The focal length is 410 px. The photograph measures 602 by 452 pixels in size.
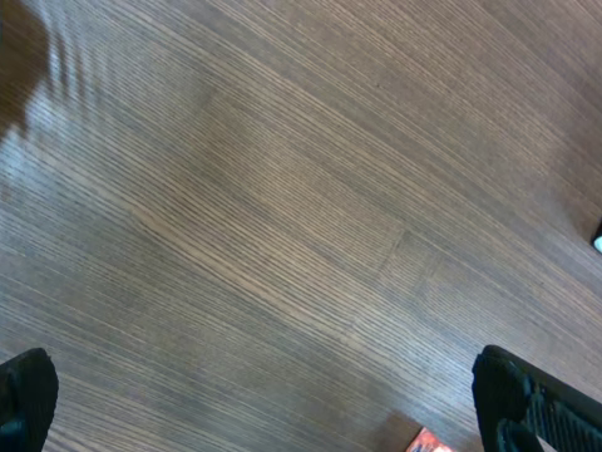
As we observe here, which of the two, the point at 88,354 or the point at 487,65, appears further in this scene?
the point at 487,65

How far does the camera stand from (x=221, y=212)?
25.7 cm

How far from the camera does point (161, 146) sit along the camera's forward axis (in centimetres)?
24.5

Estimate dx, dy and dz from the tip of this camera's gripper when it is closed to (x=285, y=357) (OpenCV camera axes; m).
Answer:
(-0.002, 0.053, 0.175)

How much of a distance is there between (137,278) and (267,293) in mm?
83

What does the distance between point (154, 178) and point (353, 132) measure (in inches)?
5.46

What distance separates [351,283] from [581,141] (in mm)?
242

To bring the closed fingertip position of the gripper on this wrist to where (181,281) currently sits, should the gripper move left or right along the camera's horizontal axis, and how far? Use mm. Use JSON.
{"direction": "left", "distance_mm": 66}

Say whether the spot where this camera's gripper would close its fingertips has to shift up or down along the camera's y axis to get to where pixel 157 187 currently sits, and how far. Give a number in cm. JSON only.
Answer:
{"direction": "up", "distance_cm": 5.7}

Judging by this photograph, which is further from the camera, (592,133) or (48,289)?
(592,133)

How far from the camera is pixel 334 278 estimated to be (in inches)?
11.12

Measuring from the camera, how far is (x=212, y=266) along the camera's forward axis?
25.5cm

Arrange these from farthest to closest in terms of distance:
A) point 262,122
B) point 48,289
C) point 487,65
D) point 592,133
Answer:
point 592,133
point 487,65
point 262,122
point 48,289

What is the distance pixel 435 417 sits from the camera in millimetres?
308

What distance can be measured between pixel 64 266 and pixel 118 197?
0.165 feet

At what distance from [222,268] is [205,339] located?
0.151ft

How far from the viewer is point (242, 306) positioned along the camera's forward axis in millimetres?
261

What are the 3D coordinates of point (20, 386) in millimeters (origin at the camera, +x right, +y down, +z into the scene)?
(-55, 32, 76)

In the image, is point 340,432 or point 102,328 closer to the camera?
point 102,328

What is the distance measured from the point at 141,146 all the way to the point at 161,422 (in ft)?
0.556

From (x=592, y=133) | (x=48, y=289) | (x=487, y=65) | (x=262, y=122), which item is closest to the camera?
(x=48, y=289)

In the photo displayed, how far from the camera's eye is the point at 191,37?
0.830 ft

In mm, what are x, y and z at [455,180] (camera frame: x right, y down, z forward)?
(116, -35, 318)

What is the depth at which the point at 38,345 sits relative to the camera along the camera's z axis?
220 mm

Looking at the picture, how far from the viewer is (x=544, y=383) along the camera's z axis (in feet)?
0.259

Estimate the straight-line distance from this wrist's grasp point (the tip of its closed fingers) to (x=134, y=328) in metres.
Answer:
0.172

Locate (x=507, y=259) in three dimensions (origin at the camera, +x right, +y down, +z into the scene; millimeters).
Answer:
(161, 26, 333)
